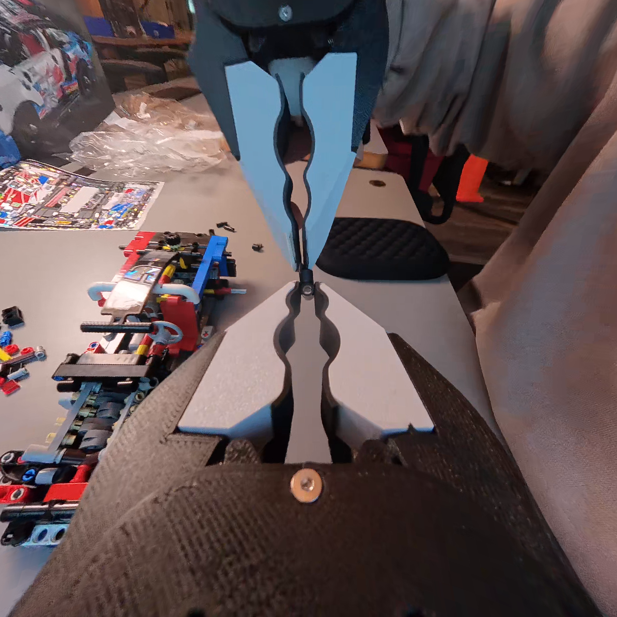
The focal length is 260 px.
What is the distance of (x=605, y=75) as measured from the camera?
0.595 feet

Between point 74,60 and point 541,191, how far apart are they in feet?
2.375

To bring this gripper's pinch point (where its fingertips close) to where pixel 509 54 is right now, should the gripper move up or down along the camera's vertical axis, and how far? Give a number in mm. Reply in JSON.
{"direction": "up", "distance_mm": 176}

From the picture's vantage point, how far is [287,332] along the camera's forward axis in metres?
0.102

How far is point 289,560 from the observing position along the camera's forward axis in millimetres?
41

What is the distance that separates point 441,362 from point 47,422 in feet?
1.035

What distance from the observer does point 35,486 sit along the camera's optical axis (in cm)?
13.8

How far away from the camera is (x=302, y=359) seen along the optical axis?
0.235 m

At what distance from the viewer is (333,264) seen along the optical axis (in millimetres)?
313

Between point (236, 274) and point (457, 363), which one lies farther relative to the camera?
point (236, 274)

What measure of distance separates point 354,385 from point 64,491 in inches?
6.53

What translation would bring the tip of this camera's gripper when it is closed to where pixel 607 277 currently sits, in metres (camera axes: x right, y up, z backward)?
(0.178, 0.004, -0.001)

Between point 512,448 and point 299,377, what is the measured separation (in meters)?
0.158

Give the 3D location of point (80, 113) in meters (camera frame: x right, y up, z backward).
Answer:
(-0.417, 0.357, -0.474)

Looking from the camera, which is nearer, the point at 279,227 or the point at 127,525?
the point at 127,525

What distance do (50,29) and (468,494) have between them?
733 millimetres

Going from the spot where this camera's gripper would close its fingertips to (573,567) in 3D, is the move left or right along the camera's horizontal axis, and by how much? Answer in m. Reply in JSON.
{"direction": "right", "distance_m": 0.142}

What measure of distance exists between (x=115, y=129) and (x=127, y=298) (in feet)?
1.632

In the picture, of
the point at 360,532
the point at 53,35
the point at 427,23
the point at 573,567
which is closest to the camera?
the point at 360,532

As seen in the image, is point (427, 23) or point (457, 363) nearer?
point (427, 23)

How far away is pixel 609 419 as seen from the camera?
137mm

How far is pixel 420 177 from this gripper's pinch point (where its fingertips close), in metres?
0.967

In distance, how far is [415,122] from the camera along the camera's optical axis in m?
0.240

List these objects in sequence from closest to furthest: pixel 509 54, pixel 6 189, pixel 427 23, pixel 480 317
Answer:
pixel 427 23 < pixel 509 54 < pixel 480 317 < pixel 6 189

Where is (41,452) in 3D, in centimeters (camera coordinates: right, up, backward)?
(-14.0, -7.5, -13.6)

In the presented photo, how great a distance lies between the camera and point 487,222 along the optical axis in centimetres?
202.3

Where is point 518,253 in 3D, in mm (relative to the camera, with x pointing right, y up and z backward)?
(222, 59, -273)
